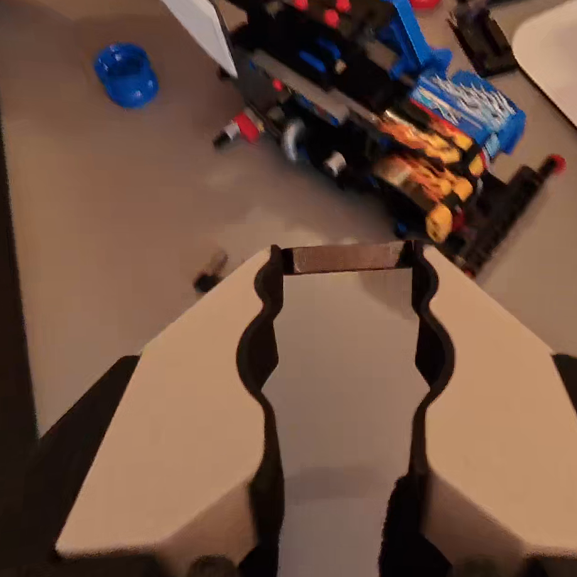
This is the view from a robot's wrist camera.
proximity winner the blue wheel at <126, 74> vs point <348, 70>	point <348, 70>
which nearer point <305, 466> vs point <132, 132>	point <305, 466>
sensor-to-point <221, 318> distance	0.103 meters
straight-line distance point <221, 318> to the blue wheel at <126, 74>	0.270 meters
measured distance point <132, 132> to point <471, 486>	0.299 meters
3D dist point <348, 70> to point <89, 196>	0.160 meters
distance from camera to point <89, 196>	0.299 meters
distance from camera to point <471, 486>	0.066 meters
